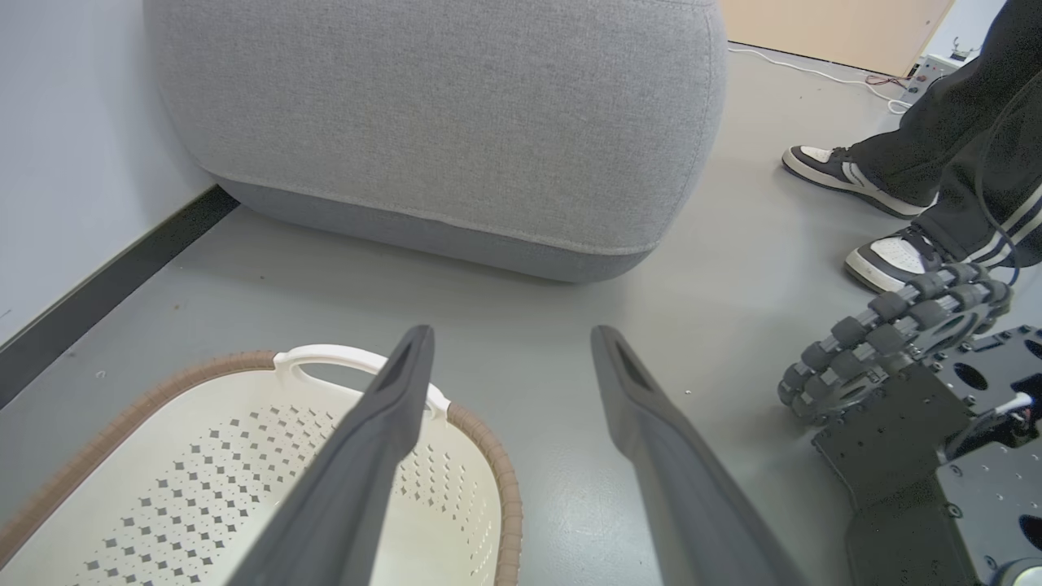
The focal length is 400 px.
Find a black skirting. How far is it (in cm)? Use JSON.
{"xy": [97, 285], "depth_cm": 39.9}
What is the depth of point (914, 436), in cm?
27.9
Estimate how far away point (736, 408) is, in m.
0.406
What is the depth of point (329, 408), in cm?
24.3
